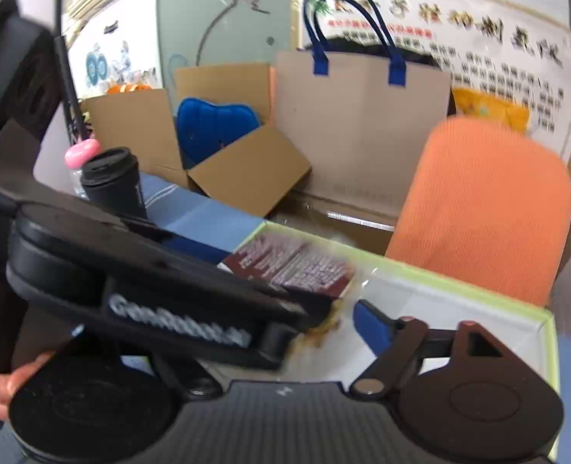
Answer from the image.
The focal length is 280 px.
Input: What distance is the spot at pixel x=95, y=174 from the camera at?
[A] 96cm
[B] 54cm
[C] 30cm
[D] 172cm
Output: C
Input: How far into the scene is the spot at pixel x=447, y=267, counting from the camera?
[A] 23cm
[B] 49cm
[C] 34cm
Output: B
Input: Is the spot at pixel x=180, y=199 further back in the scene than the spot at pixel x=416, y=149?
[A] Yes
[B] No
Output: B
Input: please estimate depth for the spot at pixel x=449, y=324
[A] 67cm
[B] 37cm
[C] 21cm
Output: C
